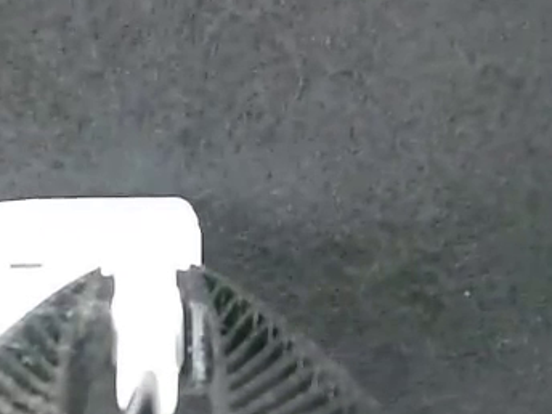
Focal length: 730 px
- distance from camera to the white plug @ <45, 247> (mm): 128
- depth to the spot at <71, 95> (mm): 141
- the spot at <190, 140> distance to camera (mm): 146
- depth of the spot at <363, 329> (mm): 156
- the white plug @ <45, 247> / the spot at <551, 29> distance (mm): 109
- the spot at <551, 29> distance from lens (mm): 154
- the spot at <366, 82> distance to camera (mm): 150
